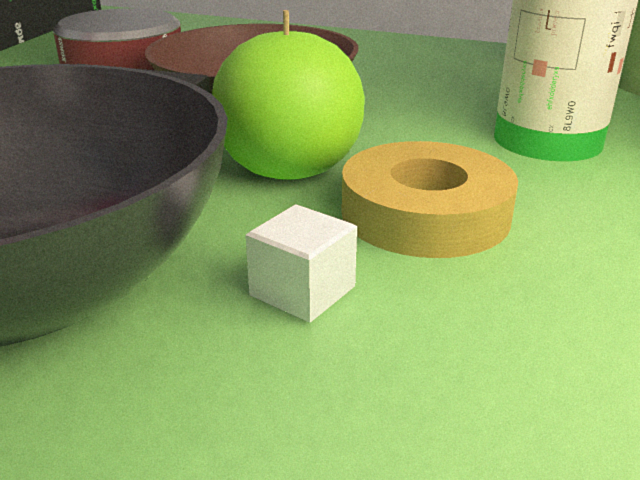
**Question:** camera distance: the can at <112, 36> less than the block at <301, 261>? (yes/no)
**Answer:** no

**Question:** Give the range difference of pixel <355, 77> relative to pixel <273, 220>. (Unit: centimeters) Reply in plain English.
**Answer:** 6.8cm farther.

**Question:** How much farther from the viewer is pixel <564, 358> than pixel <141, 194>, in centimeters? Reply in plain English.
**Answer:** It's 3.0cm deeper.

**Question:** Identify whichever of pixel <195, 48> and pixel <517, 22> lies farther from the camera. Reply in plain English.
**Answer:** I think pixel <195, 48>.

